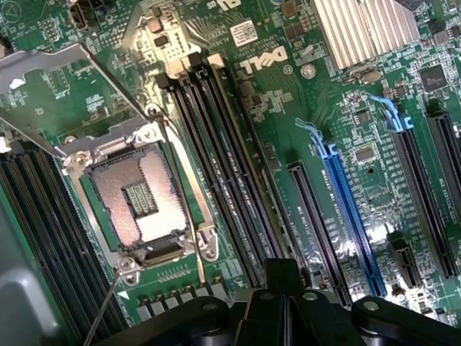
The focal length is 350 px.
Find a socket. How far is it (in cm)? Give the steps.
Location: (141, 196)
Edge pixels: (121, 153), (158, 242)
Size in pixels = √((158 - 121)² + (242 - 153)²) = 96 px
Real size ≈ 6.0 cm
Depth = focal length × real size / size in pixels = 350 × 6.0 / 96 = 21.9 cm
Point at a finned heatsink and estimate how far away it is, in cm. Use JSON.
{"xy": [361, 17], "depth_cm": 17.7}
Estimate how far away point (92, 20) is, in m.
0.196
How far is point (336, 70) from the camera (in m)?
0.192
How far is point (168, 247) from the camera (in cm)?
21.6
